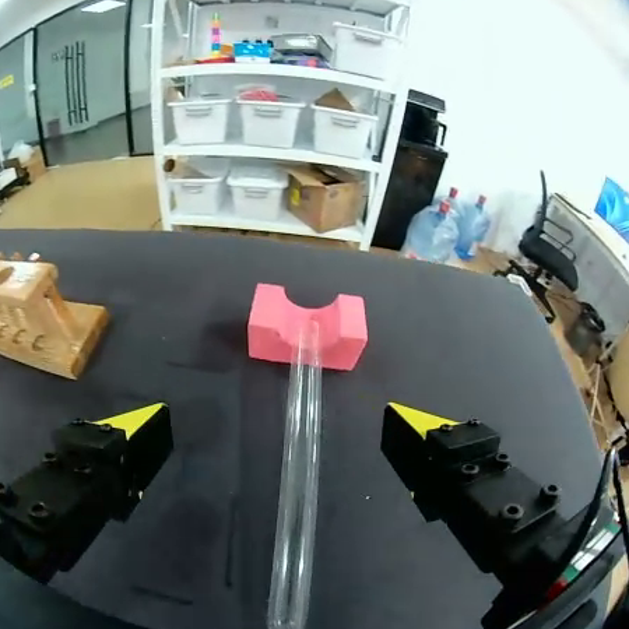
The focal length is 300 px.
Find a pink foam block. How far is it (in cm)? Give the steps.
Position in the image: (278, 320)
Endpoints: (248, 319), (366, 336)
Size in pixels = √((366 − 248)² + (336 − 319)²) = 119 px
Actual size ≈ 7.9 cm
Distance = focal length × actual size / size in pixels = 300 × 7.9 / 119 = 19.9 cm
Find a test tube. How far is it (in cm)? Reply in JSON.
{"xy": [297, 510], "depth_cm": 13.6}
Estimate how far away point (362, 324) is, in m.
0.199
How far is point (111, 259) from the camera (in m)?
0.285
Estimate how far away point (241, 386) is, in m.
0.200
